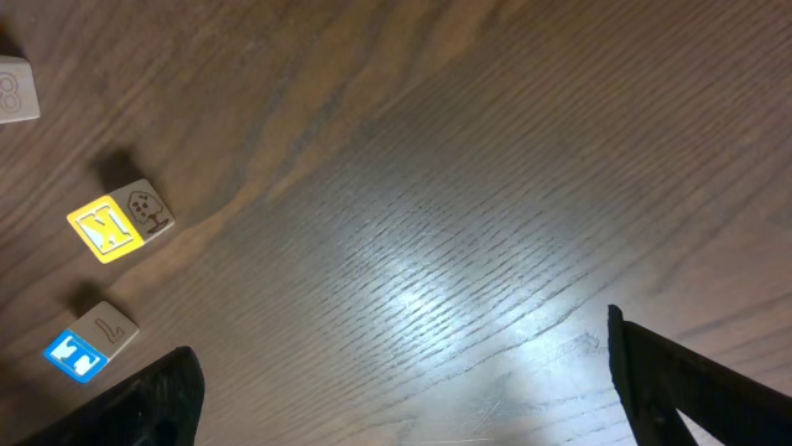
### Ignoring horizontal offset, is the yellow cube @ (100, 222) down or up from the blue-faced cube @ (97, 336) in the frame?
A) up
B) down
A

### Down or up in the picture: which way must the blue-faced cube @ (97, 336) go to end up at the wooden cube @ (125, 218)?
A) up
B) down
A

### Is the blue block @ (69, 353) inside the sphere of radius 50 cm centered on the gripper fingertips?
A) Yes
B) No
A

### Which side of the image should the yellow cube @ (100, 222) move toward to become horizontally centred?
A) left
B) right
B

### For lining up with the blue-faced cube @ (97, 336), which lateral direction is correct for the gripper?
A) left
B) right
A

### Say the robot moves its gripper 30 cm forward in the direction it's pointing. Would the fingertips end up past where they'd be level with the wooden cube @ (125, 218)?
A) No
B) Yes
B

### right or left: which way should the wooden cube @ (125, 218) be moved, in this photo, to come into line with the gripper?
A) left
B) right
B

